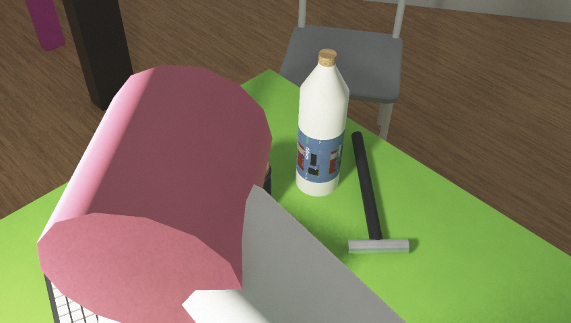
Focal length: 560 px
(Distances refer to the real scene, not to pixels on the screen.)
Query: Measure the point at (224,211) to the point at (306,149), straight line. Use a full sentence.
Result: Between the point at (224,211) and the point at (306,149), the distance is 31.3 in.
Query: between the point at (126,53) and the bottle at (321,127) which is further from camera
Use a full sentence.
Result: Of the point at (126,53) and the bottle at (321,127), the camera is farther from the point at (126,53).
Query: When you look at this picture and think about how far things are from the camera, which would you say is nearer, the point at (224,211) or the point at (378,215)? Use a full sentence.
Result: Of the point at (224,211) and the point at (378,215), the one in front from the camera's view is the point at (224,211).
